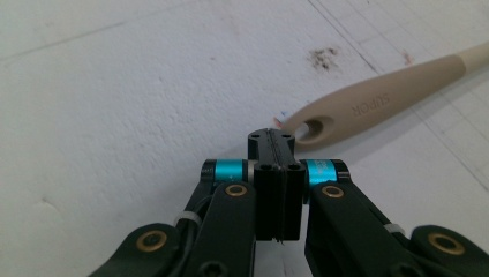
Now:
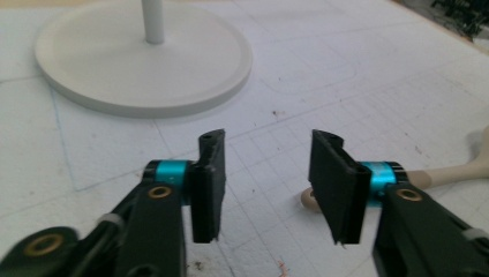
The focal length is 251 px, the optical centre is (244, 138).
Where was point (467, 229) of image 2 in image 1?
on the gripper
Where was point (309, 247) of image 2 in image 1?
[428, 47]
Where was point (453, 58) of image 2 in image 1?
out of view
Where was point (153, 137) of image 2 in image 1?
out of view
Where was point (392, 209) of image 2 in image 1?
on the gripper
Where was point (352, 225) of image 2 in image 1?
on the gripper
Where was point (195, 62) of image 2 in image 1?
out of view
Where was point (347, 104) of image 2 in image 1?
out of view
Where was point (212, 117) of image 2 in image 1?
out of view
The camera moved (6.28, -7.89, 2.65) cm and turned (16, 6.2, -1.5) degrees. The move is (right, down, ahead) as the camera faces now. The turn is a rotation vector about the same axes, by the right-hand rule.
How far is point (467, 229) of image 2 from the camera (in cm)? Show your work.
Same point in image 1: it moves with the camera, so can't triangulate
Depth by eye ~ 5.8 cm
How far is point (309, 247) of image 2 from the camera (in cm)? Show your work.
Same point in image 1: (428, 47)
Lens distortion: small
Without the rotation = (428, 47) rotated by (-16, -6.2, 1.5) degrees = (382, 128)
Parallax in y = 128 - 247 = -119 px
Pixels from centre = 128 - 138 = -10 px
Depth = (focal length * move down - pixels from centre * move ahead) / parallax = (251 * (-7.89) - (-10) * 2.65) / (-119) = (-1980.39 - (-26.5)) / (-119) = -1953.89 / (-119) = 16.4 cm
